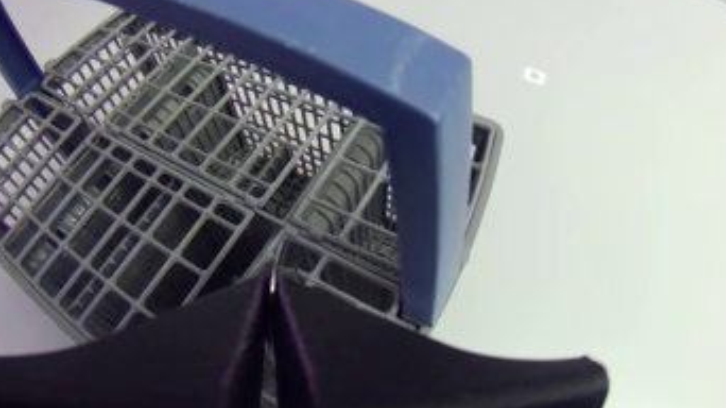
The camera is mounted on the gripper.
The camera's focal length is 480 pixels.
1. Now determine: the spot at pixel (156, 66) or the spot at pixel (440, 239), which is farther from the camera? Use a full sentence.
Between the spot at pixel (156, 66) and the spot at pixel (440, 239), the greater distance from the camera belongs to the spot at pixel (156, 66).
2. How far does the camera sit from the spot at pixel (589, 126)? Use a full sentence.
The z-distance from the camera to the spot at pixel (589, 126) is 33.0 cm.
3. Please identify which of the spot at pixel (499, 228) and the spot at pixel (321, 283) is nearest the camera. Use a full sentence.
Between the spot at pixel (499, 228) and the spot at pixel (321, 283), the one that comes first in depth is the spot at pixel (321, 283).
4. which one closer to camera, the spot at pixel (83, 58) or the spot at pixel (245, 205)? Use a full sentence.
In the depth comparison of the spot at pixel (83, 58) and the spot at pixel (245, 205), the closer one is the spot at pixel (245, 205).
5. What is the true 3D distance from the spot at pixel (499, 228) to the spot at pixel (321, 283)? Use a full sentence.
A string stretched from the spot at pixel (499, 228) to the spot at pixel (321, 283) would measure 17.4 cm.
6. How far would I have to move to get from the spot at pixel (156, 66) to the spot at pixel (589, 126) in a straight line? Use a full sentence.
Going straight from the spot at pixel (156, 66) to the spot at pixel (589, 126) covers 29.5 cm.
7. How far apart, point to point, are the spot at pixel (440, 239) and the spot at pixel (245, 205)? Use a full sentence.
The vector from the spot at pixel (440, 239) to the spot at pixel (245, 205) has a length of 8.7 cm.
